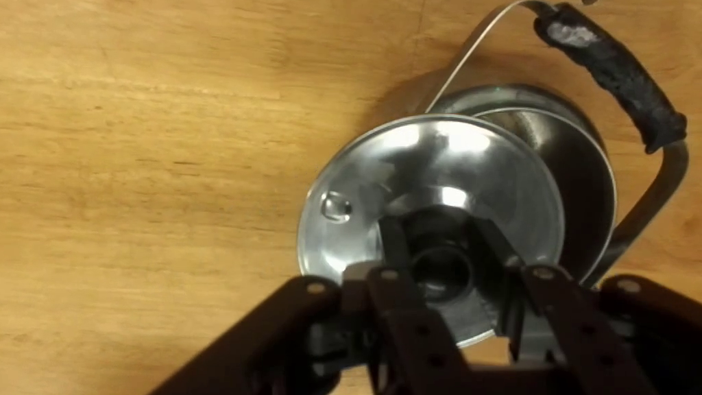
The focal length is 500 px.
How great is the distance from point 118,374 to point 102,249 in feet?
0.276

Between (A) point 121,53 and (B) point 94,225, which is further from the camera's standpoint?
(B) point 94,225

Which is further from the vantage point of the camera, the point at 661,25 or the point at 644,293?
the point at 661,25

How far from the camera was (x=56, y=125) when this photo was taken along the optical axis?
245 millimetres

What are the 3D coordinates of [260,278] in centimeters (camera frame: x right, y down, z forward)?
(-5.1, 4.5, 28.2)

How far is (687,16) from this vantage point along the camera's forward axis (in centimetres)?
24.4

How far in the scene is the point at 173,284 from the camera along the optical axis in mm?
280

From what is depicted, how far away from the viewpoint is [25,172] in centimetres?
25.2

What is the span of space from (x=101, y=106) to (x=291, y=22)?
0.100 m

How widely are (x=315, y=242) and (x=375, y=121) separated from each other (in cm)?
9.7

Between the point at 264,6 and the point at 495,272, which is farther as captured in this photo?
the point at 264,6

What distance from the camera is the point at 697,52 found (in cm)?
25.1

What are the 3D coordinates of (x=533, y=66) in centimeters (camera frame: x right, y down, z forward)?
(9.1, -6.6, 25.2)

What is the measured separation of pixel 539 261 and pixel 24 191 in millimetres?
246

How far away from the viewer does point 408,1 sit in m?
0.234

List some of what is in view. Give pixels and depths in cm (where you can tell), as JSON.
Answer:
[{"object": "black handle", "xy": [614, 75], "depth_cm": 18.5}, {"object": "lid", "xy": [461, 172], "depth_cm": 16.7}, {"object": "kettle", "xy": [588, 188]}]

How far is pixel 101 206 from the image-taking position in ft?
0.856

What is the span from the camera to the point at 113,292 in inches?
11.04
